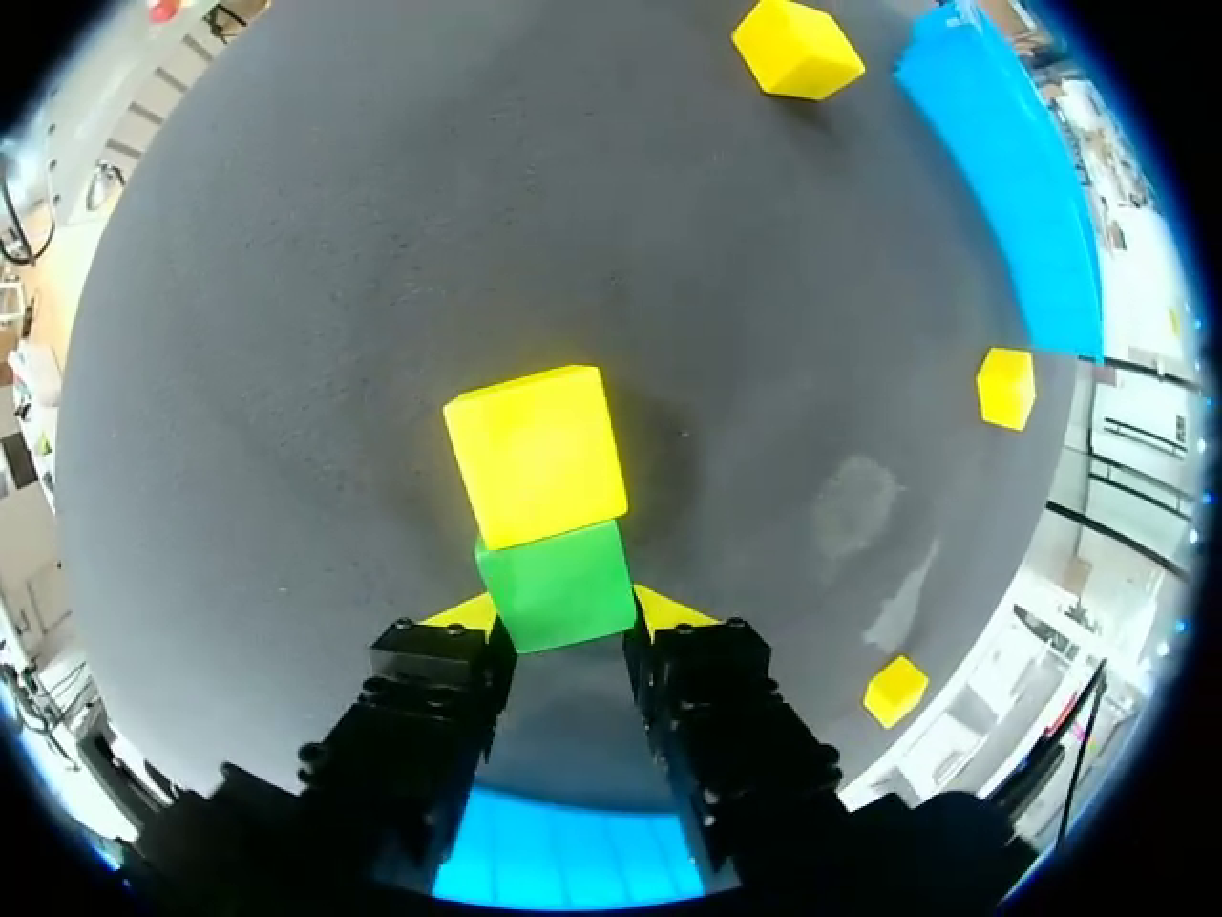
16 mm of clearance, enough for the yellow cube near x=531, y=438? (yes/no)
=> No.
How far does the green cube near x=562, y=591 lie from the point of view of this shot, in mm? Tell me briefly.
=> 76 mm, roughly.
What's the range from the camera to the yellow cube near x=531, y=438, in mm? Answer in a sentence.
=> That's 71 mm.
